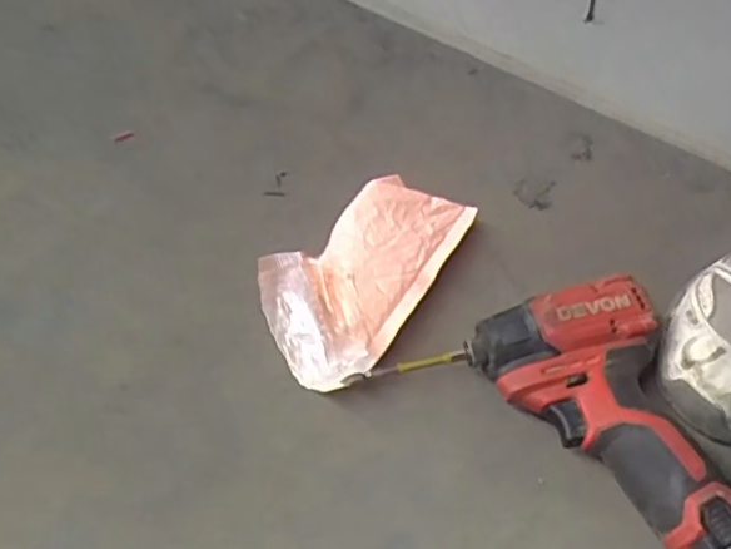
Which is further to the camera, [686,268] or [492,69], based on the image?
[492,69]

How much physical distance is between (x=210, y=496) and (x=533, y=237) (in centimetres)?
31.5

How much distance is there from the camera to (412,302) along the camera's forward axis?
518 millimetres

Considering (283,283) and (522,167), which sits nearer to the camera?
(283,283)

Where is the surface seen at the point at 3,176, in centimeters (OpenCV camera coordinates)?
(-31.9, -8.6, 64.6)

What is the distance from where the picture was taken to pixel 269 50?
2.589ft

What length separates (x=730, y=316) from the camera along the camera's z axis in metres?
0.48

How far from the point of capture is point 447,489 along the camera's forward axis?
18.12 inches

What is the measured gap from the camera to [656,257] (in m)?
0.57

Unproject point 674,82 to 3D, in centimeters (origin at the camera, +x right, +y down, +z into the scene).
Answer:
(30.4, -18.9, 72.7)

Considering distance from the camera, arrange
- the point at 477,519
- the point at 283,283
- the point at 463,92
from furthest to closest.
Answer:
the point at 463,92 → the point at 283,283 → the point at 477,519

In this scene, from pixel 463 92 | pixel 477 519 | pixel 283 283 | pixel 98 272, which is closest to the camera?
pixel 477 519

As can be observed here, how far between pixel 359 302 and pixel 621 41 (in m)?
0.46

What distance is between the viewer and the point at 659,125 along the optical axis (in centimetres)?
69.1

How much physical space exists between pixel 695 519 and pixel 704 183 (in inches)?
12.42

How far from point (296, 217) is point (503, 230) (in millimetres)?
171

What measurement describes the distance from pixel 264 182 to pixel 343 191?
70 millimetres

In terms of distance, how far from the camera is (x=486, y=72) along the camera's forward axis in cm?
73.9

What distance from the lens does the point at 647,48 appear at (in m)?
0.76

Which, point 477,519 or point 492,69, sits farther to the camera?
point 492,69

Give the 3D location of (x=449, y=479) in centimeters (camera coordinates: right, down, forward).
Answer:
(5.3, 12.9, 46.5)

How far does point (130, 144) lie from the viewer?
2.242 feet

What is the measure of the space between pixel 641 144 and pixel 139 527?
0.51 m
